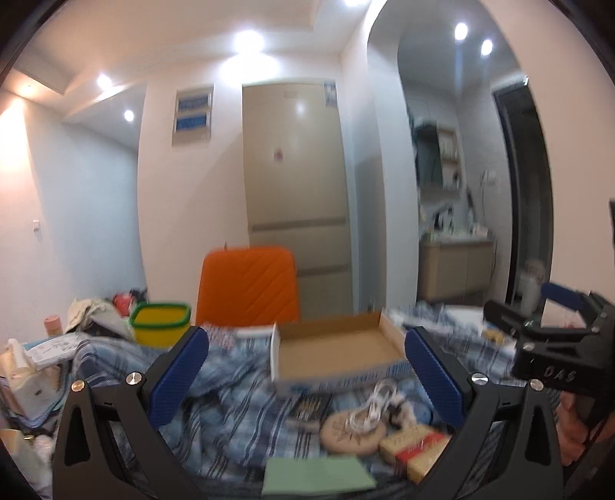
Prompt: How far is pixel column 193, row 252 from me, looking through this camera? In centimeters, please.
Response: I'd estimate 158.6 centimeters.

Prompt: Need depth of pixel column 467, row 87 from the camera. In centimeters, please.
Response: Estimated at 145.3 centimeters.

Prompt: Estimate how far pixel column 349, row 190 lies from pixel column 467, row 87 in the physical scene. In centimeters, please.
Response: That's roughly 174.8 centimeters.

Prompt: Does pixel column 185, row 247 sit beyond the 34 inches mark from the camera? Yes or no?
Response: yes

